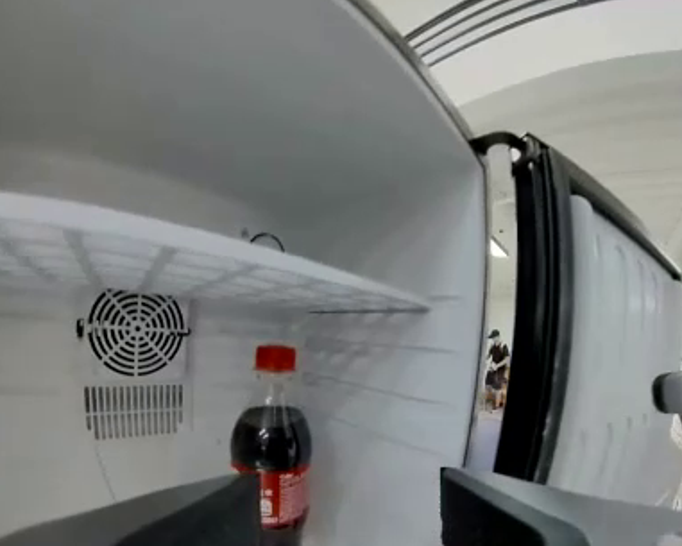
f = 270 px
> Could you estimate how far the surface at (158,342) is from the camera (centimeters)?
Maybe 20.3 cm.
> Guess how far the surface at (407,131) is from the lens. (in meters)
0.180 m.
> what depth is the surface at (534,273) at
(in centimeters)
Depth: 16.3 cm.
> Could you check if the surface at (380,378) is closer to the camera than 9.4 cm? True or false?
false
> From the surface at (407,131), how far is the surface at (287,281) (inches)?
5.1 in
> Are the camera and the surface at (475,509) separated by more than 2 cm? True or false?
true
